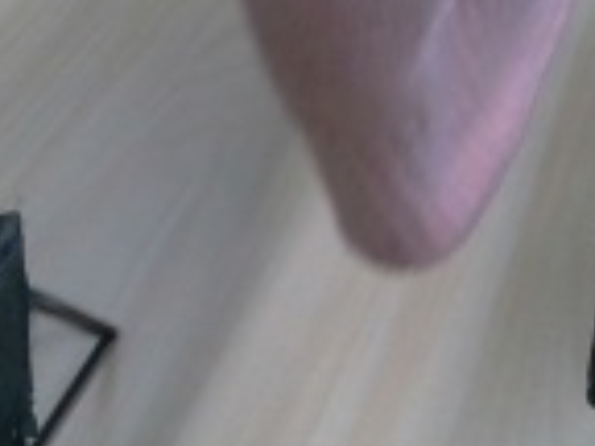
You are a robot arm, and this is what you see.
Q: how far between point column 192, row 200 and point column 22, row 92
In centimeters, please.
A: 9.1 centimetres.
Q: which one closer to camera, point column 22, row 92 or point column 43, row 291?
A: Point column 43, row 291.
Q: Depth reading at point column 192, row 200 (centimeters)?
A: 34.8 centimetres.
